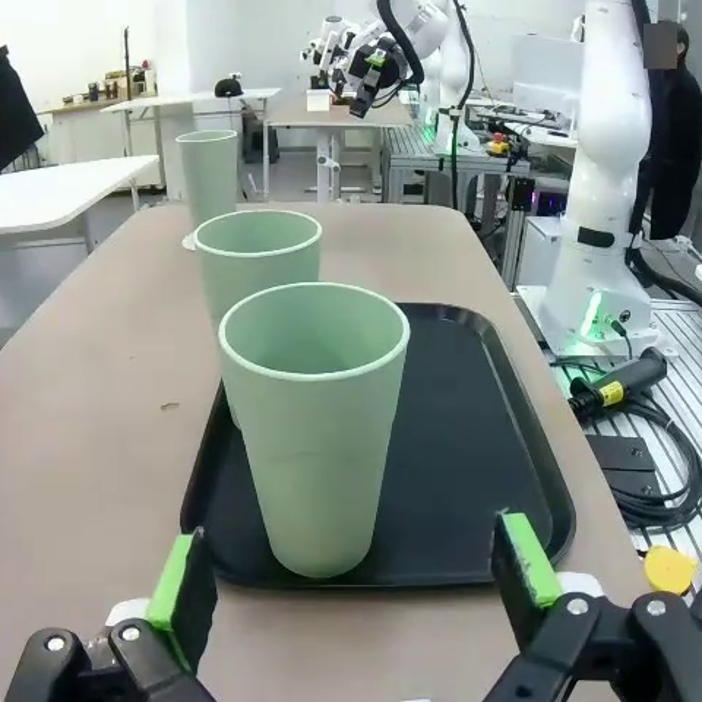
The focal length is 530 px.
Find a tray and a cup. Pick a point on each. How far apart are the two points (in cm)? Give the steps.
Tray: at (471, 457), depth ≈ 39.4 cm
Cup: at (312, 357), depth ≈ 30.1 cm
Offset across the image ≈ 13.4 cm
Depth offset = 39.4 - 30.1 = 9.3 cm
Distance = √(offset across the image² + depth offset²) = √(13.4² + 9.3²) = 16.3 cm
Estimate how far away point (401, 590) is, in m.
0.300
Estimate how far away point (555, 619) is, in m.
0.092
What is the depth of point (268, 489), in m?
0.267
